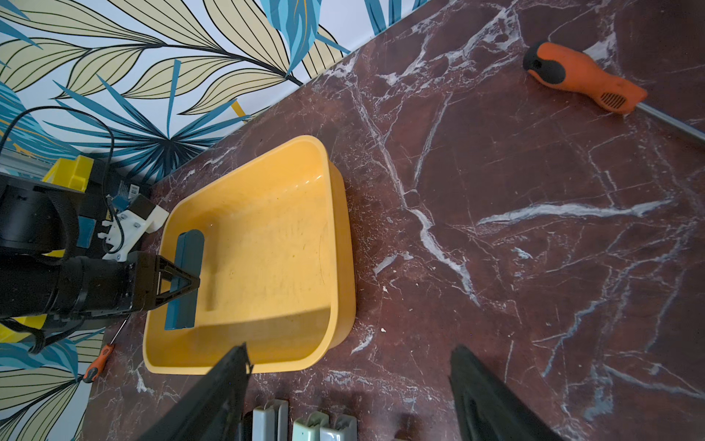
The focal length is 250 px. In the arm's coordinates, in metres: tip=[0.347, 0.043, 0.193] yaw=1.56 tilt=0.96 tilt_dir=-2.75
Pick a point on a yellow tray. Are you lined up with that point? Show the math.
Yellow tray: pixel (270, 215)
Going straight down, the gripper lands at: (439, 340)
Offset right in the picture ~ -0.244 m
Offset up in the picture ~ 0.169 m
Picture right, in the arm's axes = (cos(yaw), sin(yaw)) = (cos(1.56), sin(1.56)) = (0.011, 1.000)
Picture up, in the arm's axes = (-sin(yaw), cos(yaw)) = (-1.000, 0.011)
Move = offset right * picture right + offset up * picture up = -0.244 * (0.011, 1.000) + 0.169 * (-1.000, 0.011) = (-0.172, -0.242) m
New position = tip + move = (0.347, 0.043) + (-0.172, -0.242) = (0.175, -0.199) m
Length of the move = sqrt((-0.172)**2 + (-0.242)**2) = 0.297 m
Lined up (within 0.02 m)? 0.297 >= 0.02, so no
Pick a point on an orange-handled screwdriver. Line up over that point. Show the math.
Orange-handled screwdriver: pixel (561, 68)
Going straight down, the gripper lands at: (439, 340)
Offset right in the picture ~ 0.145 m
Offset up in the picture ~ 0.216 m
Picture right, in the arm's axes = (cos(yaw), sin(yaw)) = (cos(1.56), sin(1.56)) = (0.011, 1.000)
Picture up, in the arm's axes = (-sin(yaw), cos(yaw)) = (-1.000, 0.011)
Move = offset right * picture right + offset up * picture up = 0.145 * (0.011, 1.000) + 0.216 * (-1.000, 0.011) = (-0.214, 0.147) m
New position = tip + move = (0.347, 0.043) + (-0.214, 0.147) = (0.133, 0.190) m
Length of the move = sqrt((-0.214)**2 + 0.147**2) = 0.260 m
Lined up before the move (within 0.02 m)? 0.260 >= 0.02, so no
